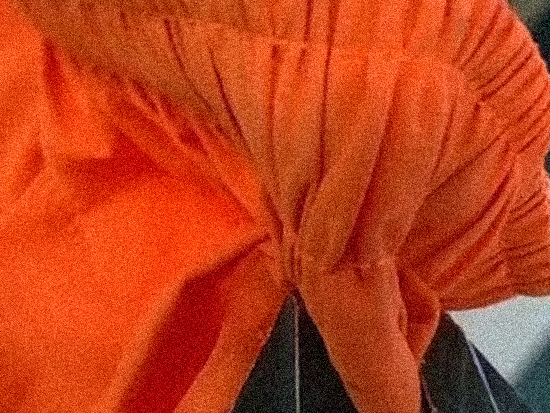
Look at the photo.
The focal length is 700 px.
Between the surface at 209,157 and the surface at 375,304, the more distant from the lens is the surface at 209,157.
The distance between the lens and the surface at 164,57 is 7.3 cm.
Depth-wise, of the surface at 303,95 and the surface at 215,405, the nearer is the surface at 303,95.
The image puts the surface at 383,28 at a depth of 6.0 cm.
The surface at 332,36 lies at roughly 6.2 cm from the camera.
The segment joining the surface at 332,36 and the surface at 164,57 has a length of 2.0 cm.
